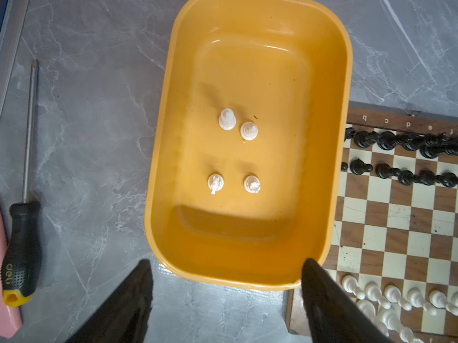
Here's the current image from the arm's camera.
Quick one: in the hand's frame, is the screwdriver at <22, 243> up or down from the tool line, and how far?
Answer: 3.9 inches down
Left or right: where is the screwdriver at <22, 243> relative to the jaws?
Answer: left
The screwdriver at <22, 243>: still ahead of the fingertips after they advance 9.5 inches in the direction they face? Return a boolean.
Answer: false
